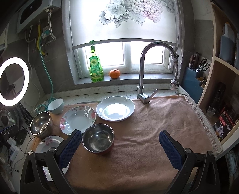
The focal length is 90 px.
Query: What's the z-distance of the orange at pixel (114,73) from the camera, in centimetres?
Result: It's roughly 59.1 cm from the lens.
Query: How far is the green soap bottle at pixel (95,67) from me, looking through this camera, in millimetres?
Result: Around 538 mm.
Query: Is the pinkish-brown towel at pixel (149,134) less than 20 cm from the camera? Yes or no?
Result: No.
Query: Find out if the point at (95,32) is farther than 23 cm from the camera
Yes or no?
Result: Yes.
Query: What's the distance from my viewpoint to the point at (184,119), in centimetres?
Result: Close to 36.5 cm.
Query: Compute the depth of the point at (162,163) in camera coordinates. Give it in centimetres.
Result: Estimated at 23.7 cm.
